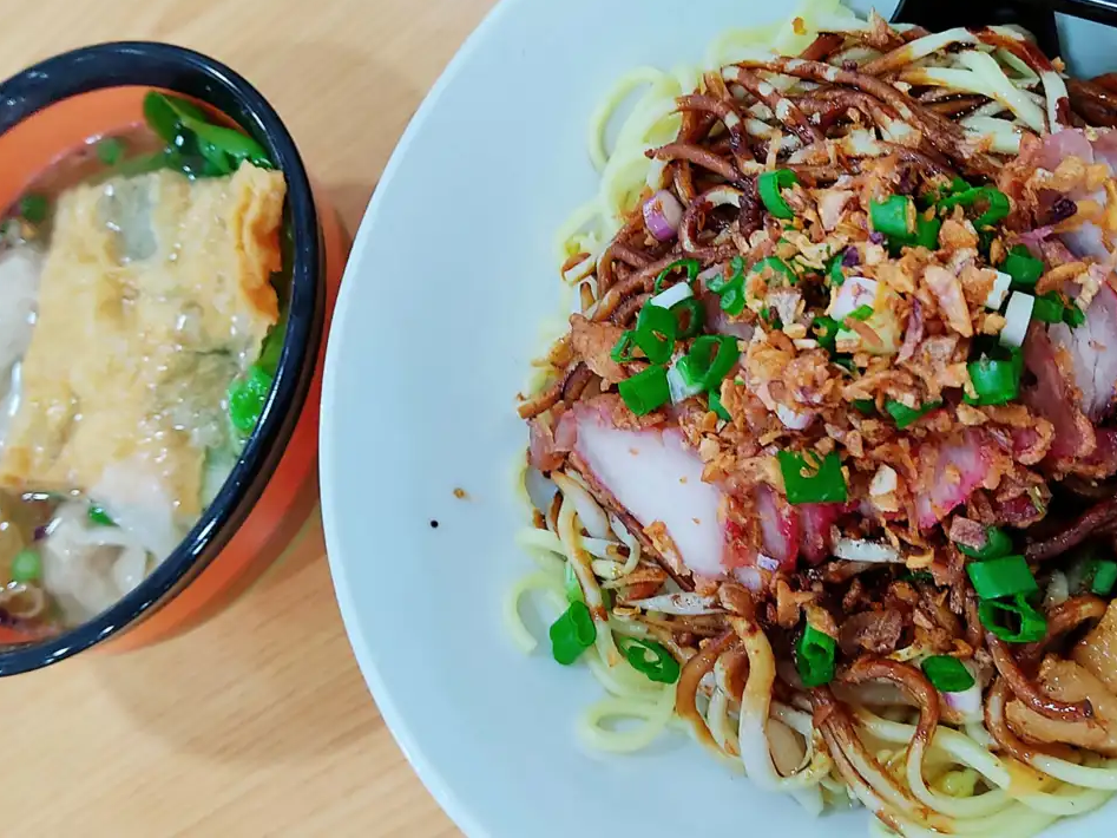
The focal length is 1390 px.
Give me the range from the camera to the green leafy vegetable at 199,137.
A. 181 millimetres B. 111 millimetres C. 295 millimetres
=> C. 295 millimetres
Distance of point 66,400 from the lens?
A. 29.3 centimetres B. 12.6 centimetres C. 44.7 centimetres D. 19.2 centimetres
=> A. 29.3 centimetres
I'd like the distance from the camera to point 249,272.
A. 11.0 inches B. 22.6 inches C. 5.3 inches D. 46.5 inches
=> A. 11.0 inches
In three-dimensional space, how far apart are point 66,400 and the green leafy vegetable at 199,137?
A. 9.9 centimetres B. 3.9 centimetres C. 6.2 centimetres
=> C. 6.2 centimetres
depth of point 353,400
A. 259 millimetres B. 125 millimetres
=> A. 259 millimetres
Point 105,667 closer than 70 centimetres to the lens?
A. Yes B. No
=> A. Yes
